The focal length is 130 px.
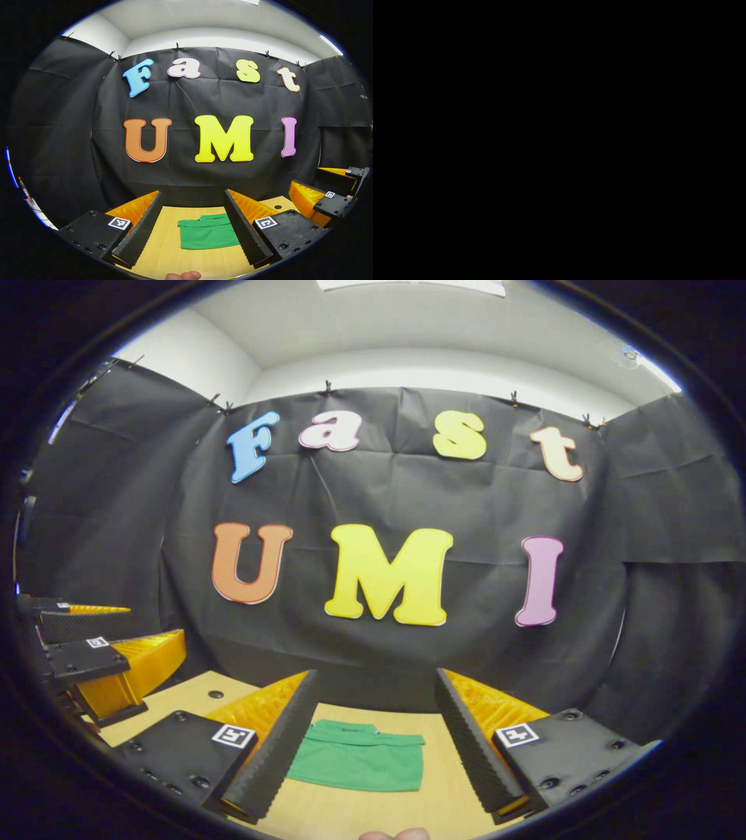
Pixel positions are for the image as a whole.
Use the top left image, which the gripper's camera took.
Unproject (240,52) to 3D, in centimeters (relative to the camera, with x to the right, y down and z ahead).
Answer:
(43.2, -85.7, 73.0)

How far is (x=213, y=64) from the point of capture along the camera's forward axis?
0.732 metres

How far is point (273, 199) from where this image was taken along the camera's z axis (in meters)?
0.602

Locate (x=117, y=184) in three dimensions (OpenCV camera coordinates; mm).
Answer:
(-456, 322, 670)

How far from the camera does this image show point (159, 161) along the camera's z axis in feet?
2.269

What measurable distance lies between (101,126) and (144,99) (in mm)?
348

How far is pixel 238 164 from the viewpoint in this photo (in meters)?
0.646

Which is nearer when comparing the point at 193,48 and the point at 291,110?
the point at 291,110

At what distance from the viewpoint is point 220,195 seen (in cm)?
64.9

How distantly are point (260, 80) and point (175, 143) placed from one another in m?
0.796

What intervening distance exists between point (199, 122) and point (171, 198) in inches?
21.10

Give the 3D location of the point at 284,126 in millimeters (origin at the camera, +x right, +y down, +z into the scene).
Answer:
(612, -106, 595)

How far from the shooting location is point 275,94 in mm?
655

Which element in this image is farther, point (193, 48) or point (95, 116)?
point (193, 48)

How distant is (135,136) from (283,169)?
0.963 metres

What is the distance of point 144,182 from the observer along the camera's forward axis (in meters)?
0.677

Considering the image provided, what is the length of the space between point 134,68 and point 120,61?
227 millimetres

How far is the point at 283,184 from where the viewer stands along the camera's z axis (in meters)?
0.598

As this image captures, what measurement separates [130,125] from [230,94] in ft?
2.150

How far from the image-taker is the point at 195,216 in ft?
1.804
